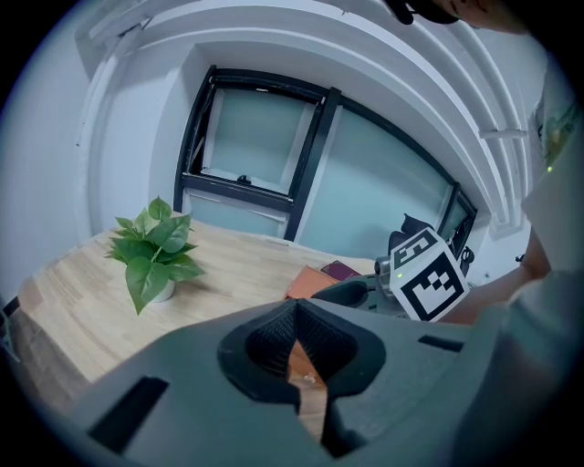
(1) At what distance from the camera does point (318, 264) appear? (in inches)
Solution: ~23.7 in
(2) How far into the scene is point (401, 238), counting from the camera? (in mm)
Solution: ~847 mm
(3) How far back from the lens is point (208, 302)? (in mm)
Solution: ~269 mm
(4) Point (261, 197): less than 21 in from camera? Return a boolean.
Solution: False
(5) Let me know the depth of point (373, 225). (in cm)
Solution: ~112.3 cm
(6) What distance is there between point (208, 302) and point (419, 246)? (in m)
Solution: ~0.389 m
